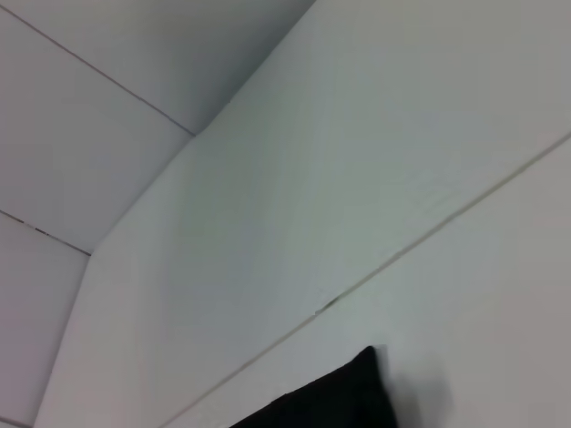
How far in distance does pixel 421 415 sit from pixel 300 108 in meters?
0.44

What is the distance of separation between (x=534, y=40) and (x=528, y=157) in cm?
10.7

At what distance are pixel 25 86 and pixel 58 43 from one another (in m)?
0.10

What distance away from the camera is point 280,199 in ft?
1.95

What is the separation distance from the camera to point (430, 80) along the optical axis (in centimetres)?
47.8

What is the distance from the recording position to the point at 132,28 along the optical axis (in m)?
0.84

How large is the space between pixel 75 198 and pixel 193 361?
611mm

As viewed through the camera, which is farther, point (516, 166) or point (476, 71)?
point (476, 71)

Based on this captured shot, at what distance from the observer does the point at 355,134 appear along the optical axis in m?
0.54

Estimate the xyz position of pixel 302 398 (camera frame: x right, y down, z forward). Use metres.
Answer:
(0.012, 0.126, 0.379)

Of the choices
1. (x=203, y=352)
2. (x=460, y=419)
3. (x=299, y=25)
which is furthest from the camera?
(x=299, y=25)

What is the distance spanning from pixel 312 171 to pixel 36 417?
2.198ft

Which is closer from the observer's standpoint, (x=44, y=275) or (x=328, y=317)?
(x=328, y=317)

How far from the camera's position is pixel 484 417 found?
0.925ft

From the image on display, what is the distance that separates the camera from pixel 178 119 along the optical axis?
96.1cm

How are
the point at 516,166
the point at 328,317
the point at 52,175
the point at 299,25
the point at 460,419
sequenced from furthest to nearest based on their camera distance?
the point at 52,175, the point at 299,25, the point at 328,317, the point at 516,166, the point at 460,419

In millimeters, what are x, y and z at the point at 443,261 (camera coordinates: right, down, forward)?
(103, 31, 358)

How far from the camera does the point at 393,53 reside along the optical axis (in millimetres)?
556

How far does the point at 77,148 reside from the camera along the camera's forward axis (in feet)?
3.24

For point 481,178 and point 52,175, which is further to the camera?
point 52,175

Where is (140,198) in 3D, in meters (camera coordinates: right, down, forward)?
(-0.278, -0.029, 1.065)

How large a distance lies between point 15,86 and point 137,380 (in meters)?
0.53

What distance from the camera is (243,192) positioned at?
687mm
